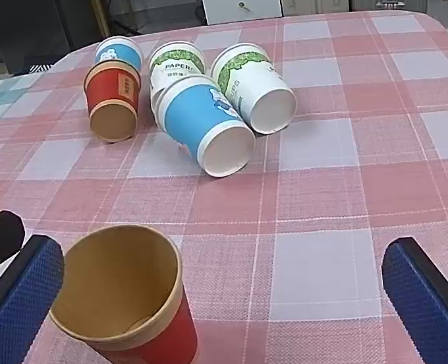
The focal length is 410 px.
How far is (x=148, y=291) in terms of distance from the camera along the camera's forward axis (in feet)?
0.765

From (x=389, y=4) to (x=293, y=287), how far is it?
158.0cm

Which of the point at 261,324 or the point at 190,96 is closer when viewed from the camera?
the point at 261,324

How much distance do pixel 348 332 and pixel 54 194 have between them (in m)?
0.309

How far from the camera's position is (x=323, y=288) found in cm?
25.6

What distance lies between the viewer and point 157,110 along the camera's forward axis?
0.384 meters

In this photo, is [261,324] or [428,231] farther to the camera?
[428,231]

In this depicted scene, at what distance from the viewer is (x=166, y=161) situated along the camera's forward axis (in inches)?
15.75

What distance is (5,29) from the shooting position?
1869mm

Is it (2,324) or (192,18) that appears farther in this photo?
(192,18)

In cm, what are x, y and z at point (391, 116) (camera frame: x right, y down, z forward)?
(16.9, -6.2, 37.9)

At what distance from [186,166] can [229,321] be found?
0.579ft

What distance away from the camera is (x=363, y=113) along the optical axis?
1.299 feet

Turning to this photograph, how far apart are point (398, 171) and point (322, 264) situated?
0.112m

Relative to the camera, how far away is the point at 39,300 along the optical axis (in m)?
0.096

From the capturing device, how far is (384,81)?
43.3cm

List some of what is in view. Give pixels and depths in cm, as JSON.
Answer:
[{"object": "red cup", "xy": [137, 310], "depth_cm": 24.0}]

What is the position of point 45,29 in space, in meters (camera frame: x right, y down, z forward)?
(-0.931, -0.769, 1.844)
